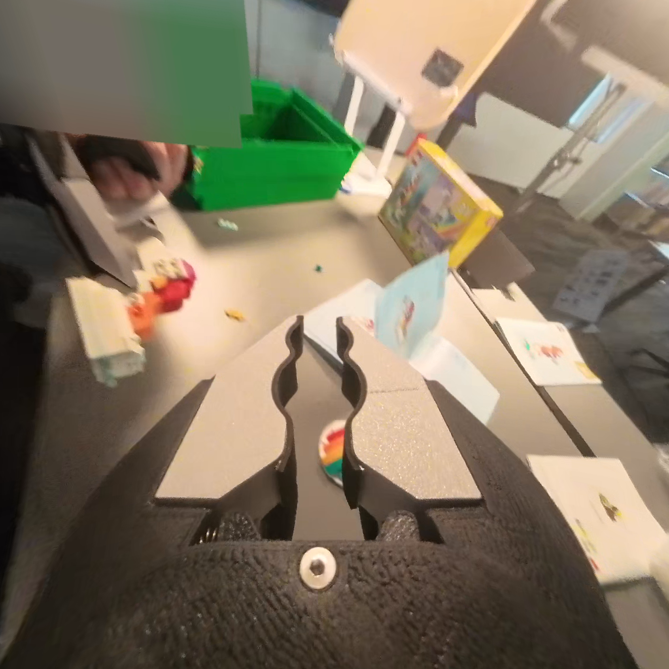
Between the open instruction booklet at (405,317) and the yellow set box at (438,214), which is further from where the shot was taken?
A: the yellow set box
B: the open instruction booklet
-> A
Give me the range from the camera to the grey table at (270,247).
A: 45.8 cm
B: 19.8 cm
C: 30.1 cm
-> A
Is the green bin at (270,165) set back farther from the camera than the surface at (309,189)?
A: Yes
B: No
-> B
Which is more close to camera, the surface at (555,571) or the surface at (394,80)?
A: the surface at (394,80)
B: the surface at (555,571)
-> B
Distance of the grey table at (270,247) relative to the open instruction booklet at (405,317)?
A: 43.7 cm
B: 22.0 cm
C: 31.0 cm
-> B
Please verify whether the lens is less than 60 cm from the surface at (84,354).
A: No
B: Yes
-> B
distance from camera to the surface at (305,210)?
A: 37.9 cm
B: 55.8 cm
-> B
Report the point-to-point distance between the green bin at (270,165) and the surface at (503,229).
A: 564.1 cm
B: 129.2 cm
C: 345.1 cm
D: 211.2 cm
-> C
